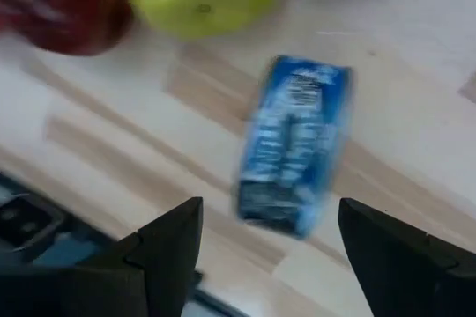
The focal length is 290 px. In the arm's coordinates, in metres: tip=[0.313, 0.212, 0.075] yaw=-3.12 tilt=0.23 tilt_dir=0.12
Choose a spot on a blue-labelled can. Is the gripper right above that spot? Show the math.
Blue-labelled can: pixel (293, 148)
Where the gripper would land: (272, 207)
Error right in the image ≈ 0.005 m
Error up in the image ≈ 0.023 m
Image right, in the arm's axes = (cos(yaw), sin(yaw)) = (cos(-3.12), sin(-3.12)) = (-1.000, -0.022)
Image up, in the arm's axes = (-sin(yaw), cos(yaw)) = (0.022, -1.000)
Move = error right × image right + error up × image up = 0.005 × (-1.000, -0.022) + 0.023 × (0.022, -1.000) = (-0.004, -0.023) m
New position = tip + move = (0.313, 0.212) + (-0.004, -0.023) = (0.309, 0.189) m
Distance to move = √((-0.004)² + (-0.023)²) = 0.023 m
Lined up (within 0.02 m)? 0.023 ≥ 0.02, so no
